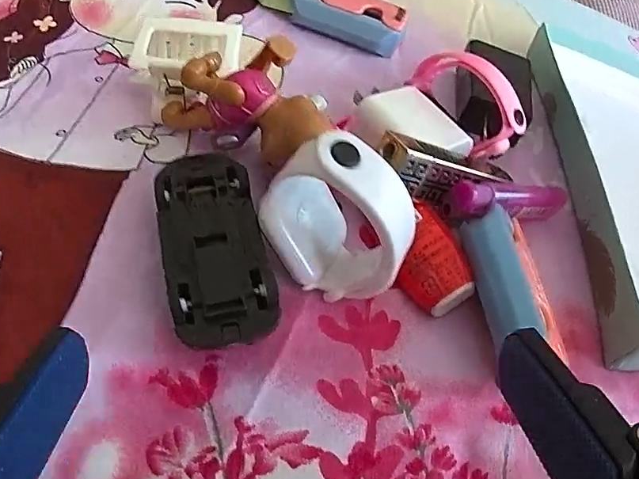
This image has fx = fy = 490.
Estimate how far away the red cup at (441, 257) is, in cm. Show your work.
True size ≈ 3.5 cm
Edge pixels: (427, 314), (449, 226)
Apparent size = √((449 − 427)² + (314 − 226)²) = 91 px
Depth = focal length × true size / apparent size = 490 × 3.5 / 91 = 18.8 cm
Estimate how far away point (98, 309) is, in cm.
15.7
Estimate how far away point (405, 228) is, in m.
0.150
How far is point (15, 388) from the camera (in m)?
0.078
